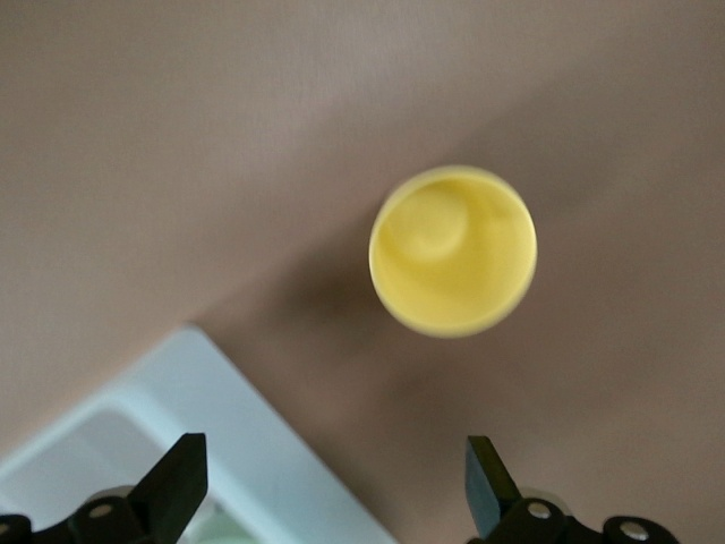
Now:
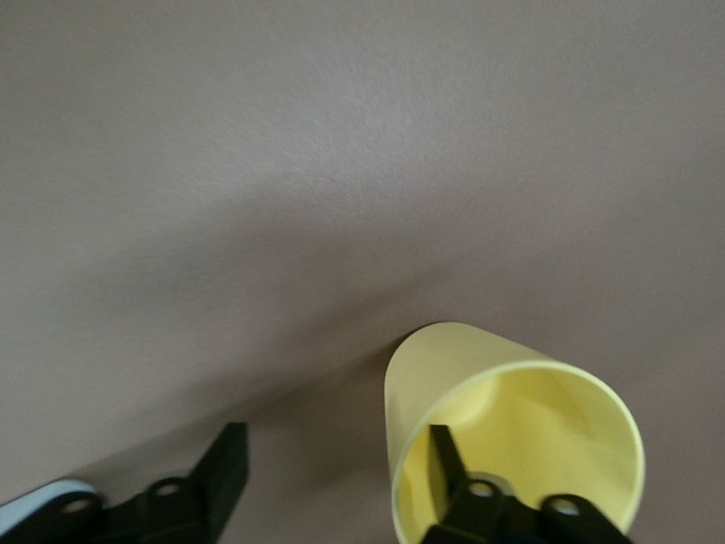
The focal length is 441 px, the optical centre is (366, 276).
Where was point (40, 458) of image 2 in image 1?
[166, 312]
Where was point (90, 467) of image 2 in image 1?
[197, 314]
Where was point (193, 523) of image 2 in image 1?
on the gripper
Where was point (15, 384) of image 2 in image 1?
[139, 265]
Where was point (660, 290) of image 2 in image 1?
[594, 117]
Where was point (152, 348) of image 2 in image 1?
[218, 227]
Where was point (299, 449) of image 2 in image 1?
[332, 283]
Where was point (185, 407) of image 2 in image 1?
[249, 265]
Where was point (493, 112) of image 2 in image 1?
out of view
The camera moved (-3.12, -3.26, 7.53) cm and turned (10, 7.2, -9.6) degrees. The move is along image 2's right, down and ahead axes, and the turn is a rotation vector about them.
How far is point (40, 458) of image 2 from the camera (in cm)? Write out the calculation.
Same point in image 1: (166, 312)
Lens distortion: small
Without the rotation = (166, 312) rotated by (-10, -7.2, 9.6) degrees = (78, 354)
Shift in y = 354 − 458 = -104 px
Pixels from centre = 354 − 276 = 78 px
Depth = (focal length × move down − pixels from centre × move ahead) / shift = (441 × (-3.26) − 78 × 7.53) / (-104) = (-1437.66 − 587.34) / (-104) = -2025 / (-104) = 19.5 cm
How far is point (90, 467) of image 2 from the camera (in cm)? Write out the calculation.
Same point in image 1: (197, 314)
Lens distortion: small
Without the rotation = (197, 314) rotated by (-10, -7.2, 9.6) degrees = (113, 361)
Shift in y = 361 − 467 = -106 px
Pixels from centre = 361 − 276 = 85 px
Depth = (focal length × move down − pixels from centre × move ahead) / shift = (441 × (-3.26) − 85 × 7.53) / (-106) = (-1437.66 − 640.05) / (-106) = -2077.71 / (-106) = 19.6 cm
